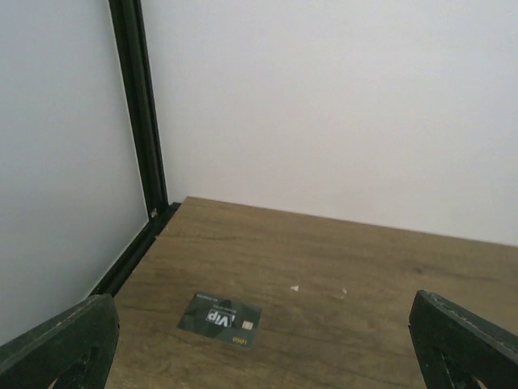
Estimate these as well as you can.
the card real width: 49mm
the card observed depth: 361mm
the card tip-to-tip length: 87mm
